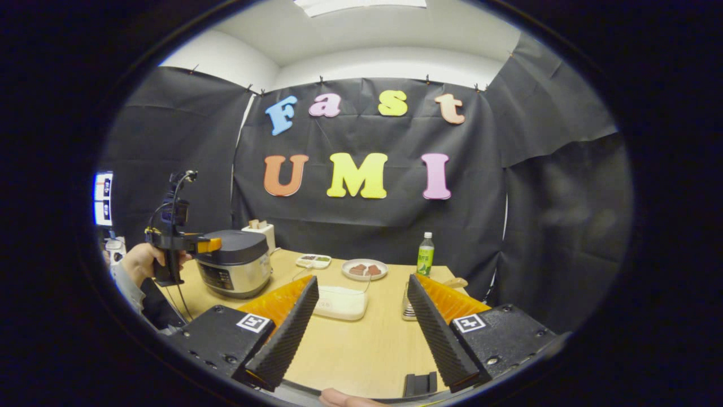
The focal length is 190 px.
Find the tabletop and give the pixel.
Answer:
[361,350]

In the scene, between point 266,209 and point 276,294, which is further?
point 266,209

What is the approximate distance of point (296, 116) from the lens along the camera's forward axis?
1.065 metres

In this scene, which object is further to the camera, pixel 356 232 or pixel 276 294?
pixel 356 232

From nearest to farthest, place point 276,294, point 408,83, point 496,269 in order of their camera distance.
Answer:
point 276,294 < point 496,269 < point 408,83

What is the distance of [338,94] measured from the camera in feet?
3.399

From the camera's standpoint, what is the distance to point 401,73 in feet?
3.229

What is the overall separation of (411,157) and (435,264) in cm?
72.9

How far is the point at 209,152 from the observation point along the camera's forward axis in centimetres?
84.4

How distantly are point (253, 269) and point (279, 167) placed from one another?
33.18 inches

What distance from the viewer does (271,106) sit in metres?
1.060

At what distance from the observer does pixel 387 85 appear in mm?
988

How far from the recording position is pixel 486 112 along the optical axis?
846mm

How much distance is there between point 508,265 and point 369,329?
90.9 cm

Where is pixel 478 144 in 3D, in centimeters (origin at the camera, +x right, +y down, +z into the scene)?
(73.7, -44.1, 88.7)

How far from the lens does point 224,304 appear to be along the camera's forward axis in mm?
330

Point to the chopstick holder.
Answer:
(408, 305)

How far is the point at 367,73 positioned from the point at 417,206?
1.191 meters

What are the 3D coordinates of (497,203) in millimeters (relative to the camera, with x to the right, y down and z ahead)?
(814, -29, 839)
